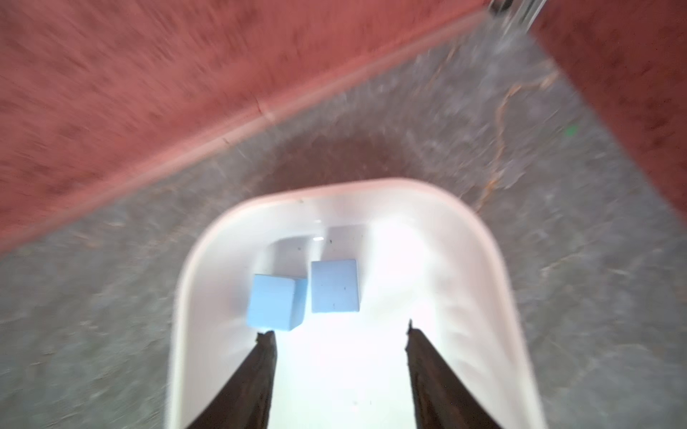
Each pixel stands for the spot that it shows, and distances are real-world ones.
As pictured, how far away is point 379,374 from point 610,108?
296 mm

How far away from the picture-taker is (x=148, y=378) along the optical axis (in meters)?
0.18

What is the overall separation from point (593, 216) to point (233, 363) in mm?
266

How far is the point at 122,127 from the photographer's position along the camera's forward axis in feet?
0.64

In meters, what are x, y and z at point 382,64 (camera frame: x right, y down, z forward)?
(0.041, -0.128, 0.227)

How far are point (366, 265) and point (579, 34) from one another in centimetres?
27.6

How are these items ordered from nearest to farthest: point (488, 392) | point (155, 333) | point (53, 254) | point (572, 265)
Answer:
point (488, 392)
point (572, 265)
point (155, 333)
point (53, 254)

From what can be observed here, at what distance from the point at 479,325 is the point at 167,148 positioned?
283mm

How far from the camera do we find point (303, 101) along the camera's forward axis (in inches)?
9.07

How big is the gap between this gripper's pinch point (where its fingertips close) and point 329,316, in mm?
86

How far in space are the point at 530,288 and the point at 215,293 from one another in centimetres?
20.9

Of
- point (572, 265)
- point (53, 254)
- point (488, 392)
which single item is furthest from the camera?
point (53, 254)

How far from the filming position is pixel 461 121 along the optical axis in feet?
0.66

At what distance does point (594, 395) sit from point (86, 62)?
36.7 cm

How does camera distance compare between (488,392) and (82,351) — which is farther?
(82,351)

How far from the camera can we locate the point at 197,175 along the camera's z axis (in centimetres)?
22.1

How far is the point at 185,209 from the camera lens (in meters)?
0.21

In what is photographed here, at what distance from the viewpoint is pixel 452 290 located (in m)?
0.16

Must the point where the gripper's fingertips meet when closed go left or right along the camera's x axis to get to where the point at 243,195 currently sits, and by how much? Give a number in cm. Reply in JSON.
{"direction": "left", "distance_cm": 8.4}

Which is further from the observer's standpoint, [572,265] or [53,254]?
[53,254]

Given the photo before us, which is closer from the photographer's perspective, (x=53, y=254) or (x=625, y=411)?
(x=625, y=411)

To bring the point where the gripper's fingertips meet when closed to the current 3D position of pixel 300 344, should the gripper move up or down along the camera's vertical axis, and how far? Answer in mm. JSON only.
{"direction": "down", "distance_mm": 41}

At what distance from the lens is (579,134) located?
187mm

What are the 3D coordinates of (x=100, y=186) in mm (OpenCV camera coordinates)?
(-233, -22, 235)

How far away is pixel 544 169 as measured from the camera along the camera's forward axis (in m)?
0.18

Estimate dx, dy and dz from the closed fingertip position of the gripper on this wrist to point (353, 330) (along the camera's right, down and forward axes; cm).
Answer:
(1.0, 3.0, 7.8)

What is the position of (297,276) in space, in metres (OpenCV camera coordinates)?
(-0.033, 0.048, 0.189)
